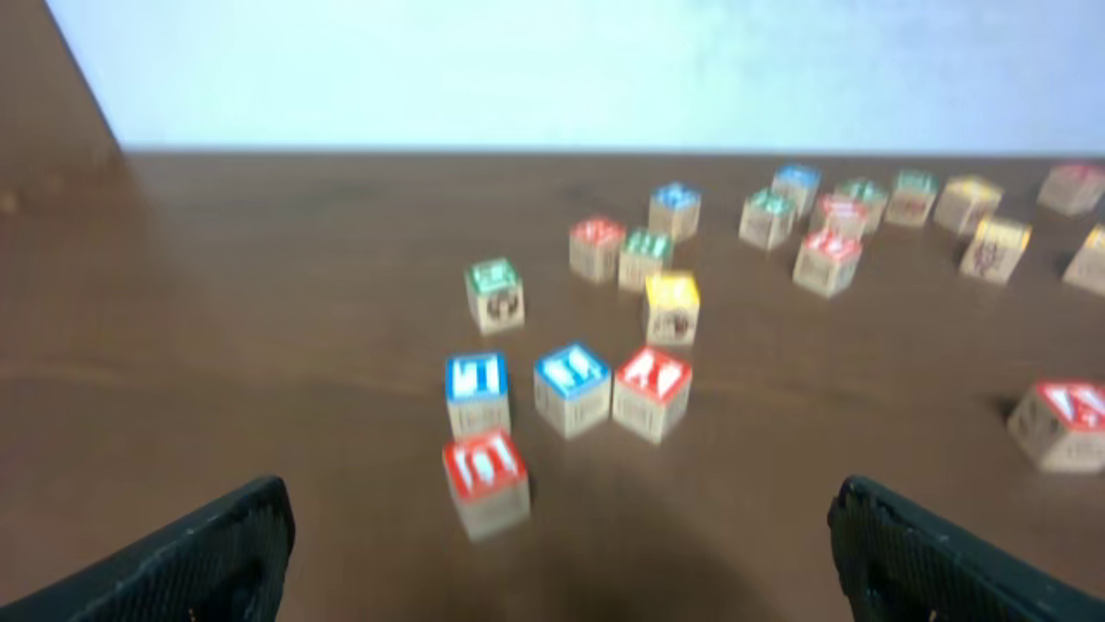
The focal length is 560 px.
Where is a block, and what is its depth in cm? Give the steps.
Pixel: (486, 467)
Opposite edges: (474, 437), (504, 529)
Apparent size = sqrt((504 - 474)^2 + (529 - 437)^2) = 97 px
Physical size ≈ 4.3 cm
Depth = focal length * physical size / apparent size = 560 * 4.3 / 97 = 24.8 cm
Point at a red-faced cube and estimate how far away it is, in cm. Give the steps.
Pixel: (596, 235)
Opposite edges: (587, 276), (601, 217)
Apparent size = sqrt((601 - 587)^2 + (276 - 217)^2) = 61 px
Physical size ≈ 4.4 cm
Depth = focal length * physical size / apparent size = 560 * 4.4 / 61 = 40.4 cm
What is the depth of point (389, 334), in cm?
36.1
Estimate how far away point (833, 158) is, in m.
0.567
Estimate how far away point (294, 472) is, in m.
0.278
